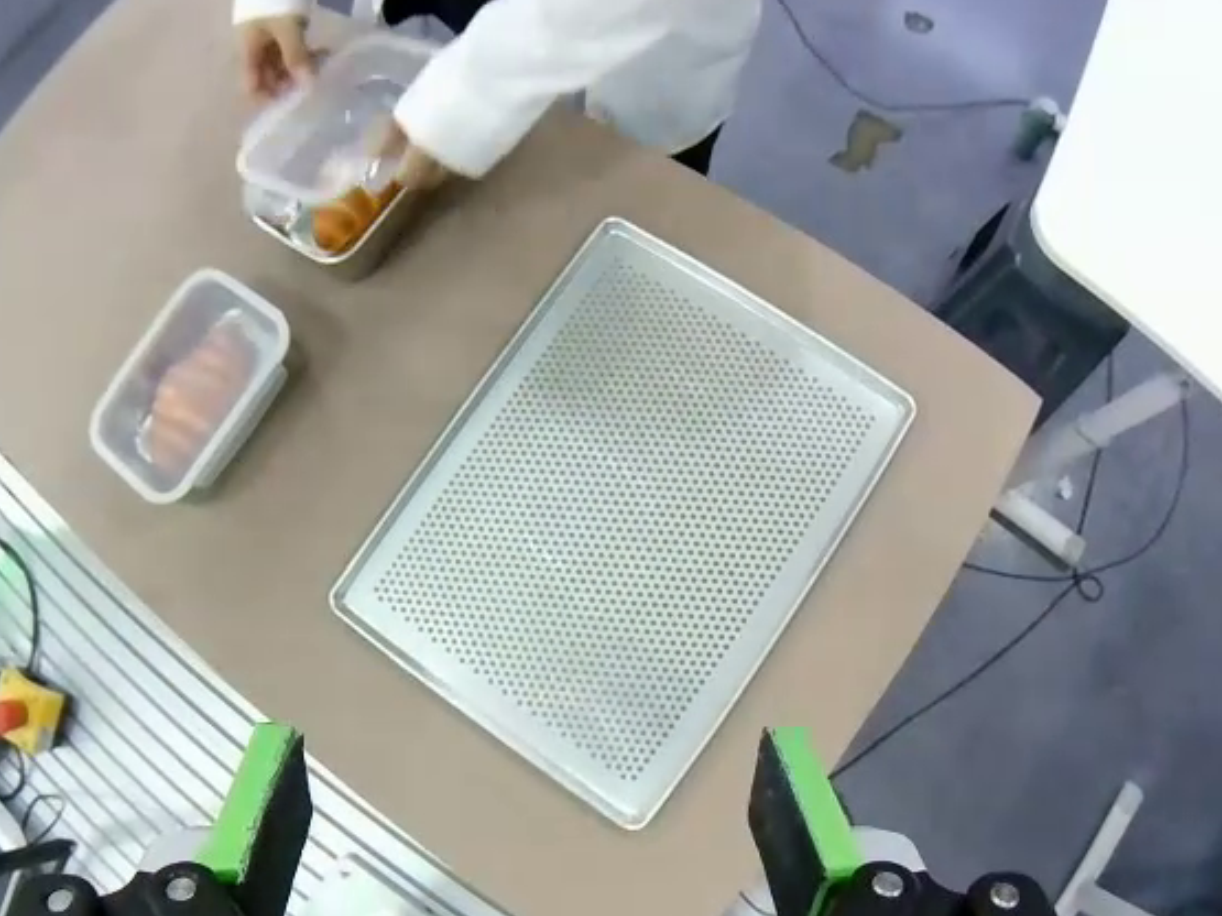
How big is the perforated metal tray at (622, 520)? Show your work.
True span: about 40.9 cm
Opposite edges: (479, 723), (771, 309)
Span in pixels = sqrt((771 - 479)^2 + (723 - 309)^2) = 507 px
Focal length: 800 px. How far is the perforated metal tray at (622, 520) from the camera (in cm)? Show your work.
Distance from the camera = focal length * true span / span in pixels = 800 * 40.9 / 507 = 64.5 cm
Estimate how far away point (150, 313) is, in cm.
71.3
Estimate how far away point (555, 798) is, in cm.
59.1
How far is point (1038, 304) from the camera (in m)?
1.091
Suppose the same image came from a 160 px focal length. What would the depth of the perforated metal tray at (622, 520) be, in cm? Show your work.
Distance from the camera = focal length * true span / span in pixels = 160 * 40.9 / 507 = 12.9 cm
